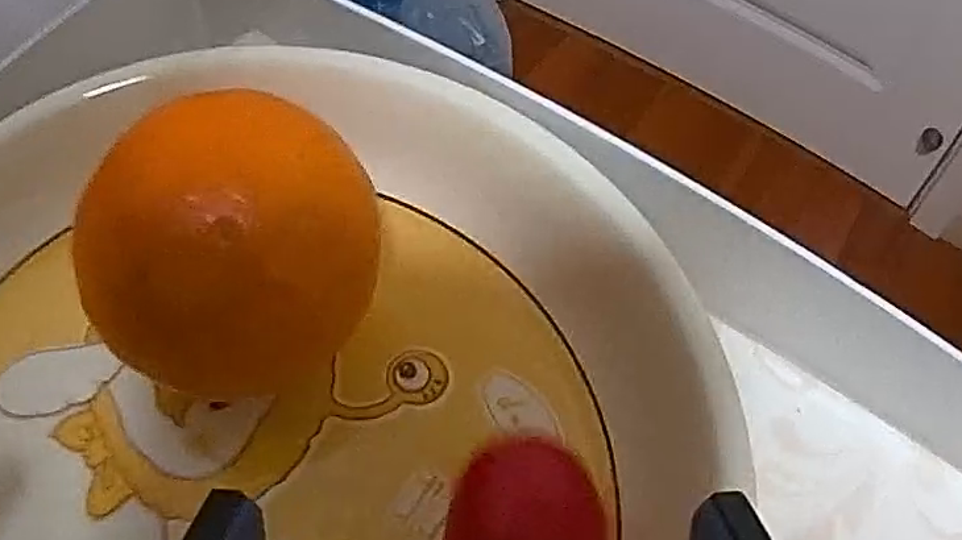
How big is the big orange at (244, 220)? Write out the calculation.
True size ≈ 5.8 cm
Opposite edges: (140, 372), (317, 116)
Size in pixels = √((317 − 140)² + (372 − 116)²) = 311 px
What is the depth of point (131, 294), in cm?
13.5
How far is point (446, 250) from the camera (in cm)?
18.5
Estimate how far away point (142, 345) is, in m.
0.139
